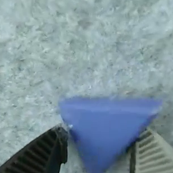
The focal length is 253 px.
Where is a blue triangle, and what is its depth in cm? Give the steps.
Position in the image: (105, 127)
Edges: (82, 97), (131, 144)
Size in the image = √((131 − 82)² + (144 − 97)²) = 68 px
Physical size ≈ 2.9 cm
Depth = focal length × physical size ÷ size in the image = 253 × 2.9 ÷ 68 = 10.8 cm
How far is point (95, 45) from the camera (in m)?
0.10
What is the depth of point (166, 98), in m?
0.12
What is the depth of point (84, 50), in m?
0.10
